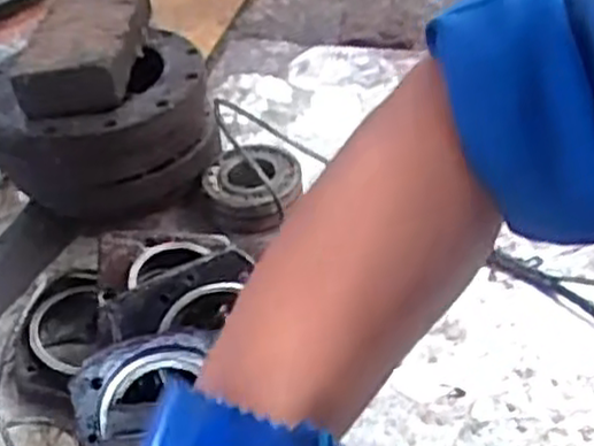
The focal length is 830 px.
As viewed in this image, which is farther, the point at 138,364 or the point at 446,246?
the point at 138,364

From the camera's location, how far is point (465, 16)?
346mm

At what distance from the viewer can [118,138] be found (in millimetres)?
841

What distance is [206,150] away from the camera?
953 mm

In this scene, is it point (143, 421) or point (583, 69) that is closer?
point (583, 69)

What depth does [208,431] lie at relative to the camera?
0.270m

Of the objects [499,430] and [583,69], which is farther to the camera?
[499,430]

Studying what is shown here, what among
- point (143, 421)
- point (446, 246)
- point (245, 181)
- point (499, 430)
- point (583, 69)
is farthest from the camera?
point (245, 181)

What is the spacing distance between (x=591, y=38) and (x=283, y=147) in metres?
0.698

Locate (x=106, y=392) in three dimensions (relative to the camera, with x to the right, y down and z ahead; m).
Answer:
(-0.157, 0.139, 0.665)

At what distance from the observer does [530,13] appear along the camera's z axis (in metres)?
0.337

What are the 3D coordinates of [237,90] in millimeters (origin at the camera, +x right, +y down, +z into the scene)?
(-84, -182, 1165)

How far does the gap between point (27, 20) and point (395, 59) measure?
0.759 metres

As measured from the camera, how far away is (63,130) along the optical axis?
832 millimetres

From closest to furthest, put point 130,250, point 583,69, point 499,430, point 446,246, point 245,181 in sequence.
1. point 583,69
2. point 446,246
3. point 499,430
4. point 130,250
5. point 245,181

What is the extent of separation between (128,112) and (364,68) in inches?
16.19

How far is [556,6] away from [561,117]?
4.4cm

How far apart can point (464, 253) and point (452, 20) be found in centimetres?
9.6

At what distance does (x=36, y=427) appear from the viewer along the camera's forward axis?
71.5 cm

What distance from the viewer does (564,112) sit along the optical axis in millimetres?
323

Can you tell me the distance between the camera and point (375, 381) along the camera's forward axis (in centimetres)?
34.5

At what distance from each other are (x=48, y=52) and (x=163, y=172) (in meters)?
0.171

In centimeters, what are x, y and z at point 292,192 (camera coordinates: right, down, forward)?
(-0.6, -3.4, 95.2)
